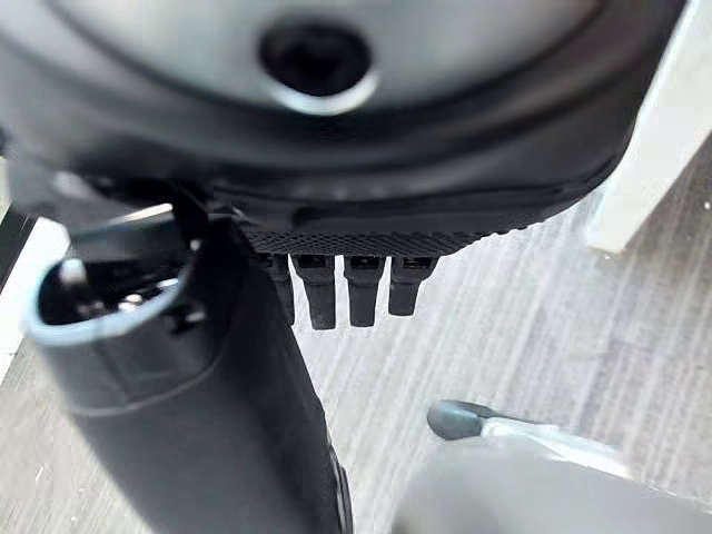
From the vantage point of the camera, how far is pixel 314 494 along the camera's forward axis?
0.245 feet

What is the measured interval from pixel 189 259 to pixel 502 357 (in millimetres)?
667

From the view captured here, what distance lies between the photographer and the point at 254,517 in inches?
2.61

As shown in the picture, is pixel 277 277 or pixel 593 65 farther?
pixel 277 277

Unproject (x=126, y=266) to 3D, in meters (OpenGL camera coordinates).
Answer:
(-0.038, 0.002, -0.055)

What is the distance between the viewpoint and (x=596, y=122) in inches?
2.04

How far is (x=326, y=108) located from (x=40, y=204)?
0.048 metres

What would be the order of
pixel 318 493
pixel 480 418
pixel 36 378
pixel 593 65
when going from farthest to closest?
1. pixel 36 378
2. pixel 480 418
3. pixel 318 493
4. pixel 593 65

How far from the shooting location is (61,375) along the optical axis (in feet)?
0.151

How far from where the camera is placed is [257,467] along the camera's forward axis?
0.205ft

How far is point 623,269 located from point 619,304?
0.201 ft

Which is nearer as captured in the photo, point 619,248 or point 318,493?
point 318,493

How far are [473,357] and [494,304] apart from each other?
0.112 metres

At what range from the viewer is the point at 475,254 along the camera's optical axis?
2.238 ft

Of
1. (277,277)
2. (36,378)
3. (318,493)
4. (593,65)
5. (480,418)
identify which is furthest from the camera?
(36,378)

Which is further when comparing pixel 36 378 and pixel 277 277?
pixel 36 378

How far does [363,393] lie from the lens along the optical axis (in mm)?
711

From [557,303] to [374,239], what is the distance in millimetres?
643

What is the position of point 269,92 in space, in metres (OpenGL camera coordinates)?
(-0.011, 0.025, -0.045)

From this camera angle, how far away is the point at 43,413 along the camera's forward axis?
0.859 meters

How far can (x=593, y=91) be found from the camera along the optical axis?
0.048m

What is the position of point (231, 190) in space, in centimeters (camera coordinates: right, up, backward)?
(-2.1, 1.5, -5.8)
